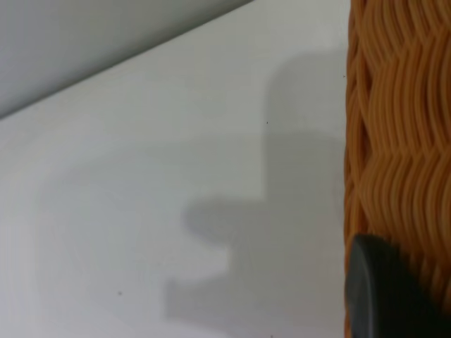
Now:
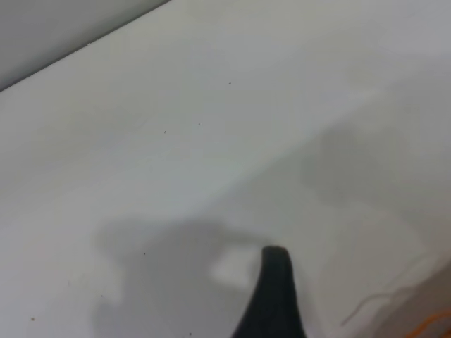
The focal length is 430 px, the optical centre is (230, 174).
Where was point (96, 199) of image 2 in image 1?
[189, 193]
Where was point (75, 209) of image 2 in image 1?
[167, 201]
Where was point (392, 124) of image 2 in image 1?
out of view
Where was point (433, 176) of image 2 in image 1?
out of view
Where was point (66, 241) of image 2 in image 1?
[156, 231]
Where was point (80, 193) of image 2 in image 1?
[174, 186]
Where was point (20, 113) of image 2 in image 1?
[127, 101]
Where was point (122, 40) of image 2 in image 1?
[231, 35]
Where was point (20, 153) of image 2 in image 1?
[123, 141]
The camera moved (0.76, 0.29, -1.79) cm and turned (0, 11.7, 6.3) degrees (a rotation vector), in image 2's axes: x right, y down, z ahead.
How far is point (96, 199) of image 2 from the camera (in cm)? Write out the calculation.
Match in image 1: (189, 193)
Lens distortion: small
With the camera's turn undone = (189, 193) rotated by (0, -11.7, -6.3) degrees = (100, 203)
Parallax in x = 100 − 96 = 4 px, too small to triangulate
Depth ≈ 35.6 cm
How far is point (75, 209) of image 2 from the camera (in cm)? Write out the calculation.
Match in image 1: (167, 201)
Lens distortion: small
With the camera's turn undone = (167, 201) rotated by (0, -11.7, -6.3) degrees = (77, 215)
Parallax in y = 215 − 209 = 6 px, too small to triangulate
Depth ≈ 35.2 cm
